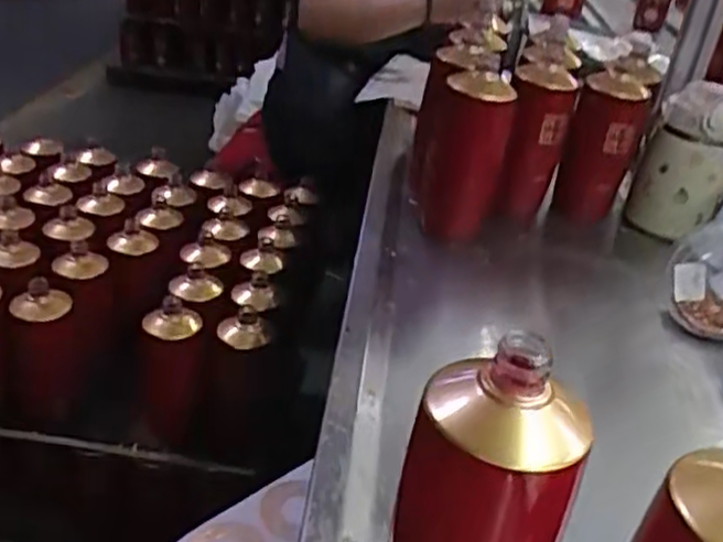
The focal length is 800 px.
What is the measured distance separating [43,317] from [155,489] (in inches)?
11.46

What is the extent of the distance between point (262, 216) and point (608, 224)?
55.7 centimetres

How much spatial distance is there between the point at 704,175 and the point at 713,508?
71.8 centimetres

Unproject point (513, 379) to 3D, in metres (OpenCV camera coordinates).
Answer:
(0.067, 0.048, 0.351)

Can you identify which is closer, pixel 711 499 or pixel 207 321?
pixel 711 499

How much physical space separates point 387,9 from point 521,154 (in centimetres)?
64.2

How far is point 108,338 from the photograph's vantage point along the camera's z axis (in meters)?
1.04

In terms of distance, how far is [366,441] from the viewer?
22.73 inches

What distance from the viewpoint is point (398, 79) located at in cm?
148.0

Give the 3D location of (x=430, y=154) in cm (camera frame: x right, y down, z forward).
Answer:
(8.4, -14.2, 97.1)

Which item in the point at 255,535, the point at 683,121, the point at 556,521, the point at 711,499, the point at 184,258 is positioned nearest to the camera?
the point at 711,499

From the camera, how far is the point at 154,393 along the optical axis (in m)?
1.06

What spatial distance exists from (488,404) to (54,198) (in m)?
1.09

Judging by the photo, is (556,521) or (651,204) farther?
(651,204)

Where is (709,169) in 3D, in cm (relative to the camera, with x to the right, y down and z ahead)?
(42.1, -12.4, 96.4)

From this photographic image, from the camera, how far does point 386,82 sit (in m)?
1.47

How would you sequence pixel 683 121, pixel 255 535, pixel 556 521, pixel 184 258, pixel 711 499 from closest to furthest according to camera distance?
pixel 711 499, pixel 556 521, pixel 255 535, pixel 683 121, pixel 184 258

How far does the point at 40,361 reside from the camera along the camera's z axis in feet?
3.43

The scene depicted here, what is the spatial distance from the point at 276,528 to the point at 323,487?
324 millimetres

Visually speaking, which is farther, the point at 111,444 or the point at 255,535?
the point at 111,444

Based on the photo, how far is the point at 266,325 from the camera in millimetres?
1085

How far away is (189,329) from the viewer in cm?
103.1

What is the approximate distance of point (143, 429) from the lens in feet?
3.50
